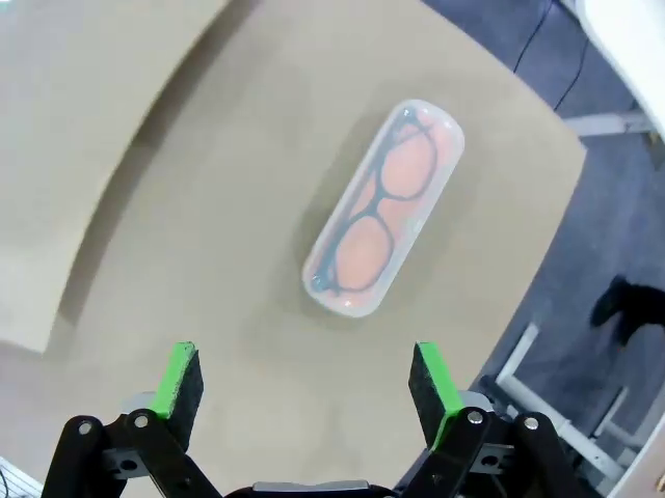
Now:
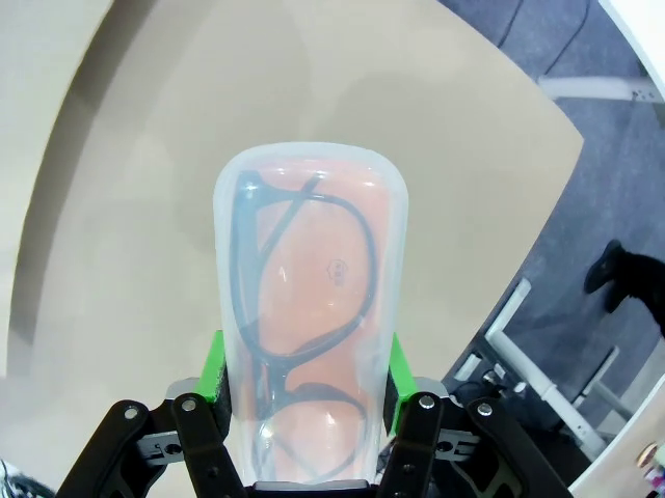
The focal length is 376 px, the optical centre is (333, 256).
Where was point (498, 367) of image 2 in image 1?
[511, 409]
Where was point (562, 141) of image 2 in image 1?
[569, 151]
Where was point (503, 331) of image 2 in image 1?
[513, 375]
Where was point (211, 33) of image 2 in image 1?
[291, 49]
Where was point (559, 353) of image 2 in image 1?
[569, 395]
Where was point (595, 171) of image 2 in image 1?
[596, 213]
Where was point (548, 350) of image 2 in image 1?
[558, 393]
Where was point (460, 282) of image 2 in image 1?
[495, 272]
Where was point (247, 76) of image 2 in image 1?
[321, 85]
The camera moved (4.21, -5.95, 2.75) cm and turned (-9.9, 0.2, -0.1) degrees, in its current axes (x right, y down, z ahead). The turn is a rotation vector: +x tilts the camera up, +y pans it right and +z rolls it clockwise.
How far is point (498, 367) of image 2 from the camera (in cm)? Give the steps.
Same point in image 1: (511, 409)
Lens distortion: too large to triangulate
Depth ≈ 140.6 cm
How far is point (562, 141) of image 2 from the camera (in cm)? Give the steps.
Same point in image 1: (569, 151)
Lens distortion: too large to triangulate
Depth ≈ 25.6 cm
